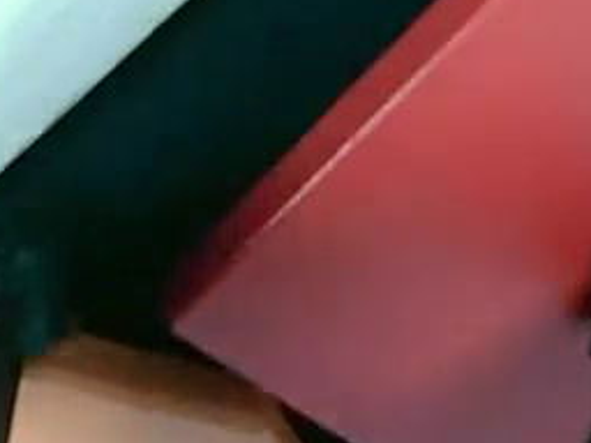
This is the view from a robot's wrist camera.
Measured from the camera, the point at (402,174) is 11.8cm away.
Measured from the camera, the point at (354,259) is 12.4cm away.
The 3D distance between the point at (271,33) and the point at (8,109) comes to 2.9cm.
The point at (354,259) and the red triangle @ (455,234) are 1.2cm apart.
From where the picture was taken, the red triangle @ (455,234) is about 12.4cm away.
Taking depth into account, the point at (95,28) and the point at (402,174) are 3.8cm apart.
